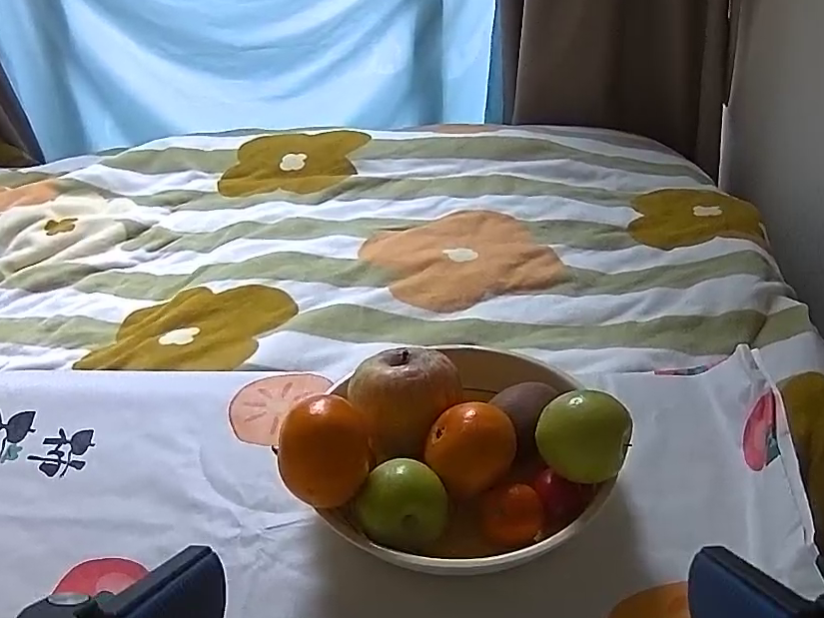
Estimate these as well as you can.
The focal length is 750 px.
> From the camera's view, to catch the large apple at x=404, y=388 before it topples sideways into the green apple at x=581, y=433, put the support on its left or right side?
right
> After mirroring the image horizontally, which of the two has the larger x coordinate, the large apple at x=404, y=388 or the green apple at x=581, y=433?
the large apple
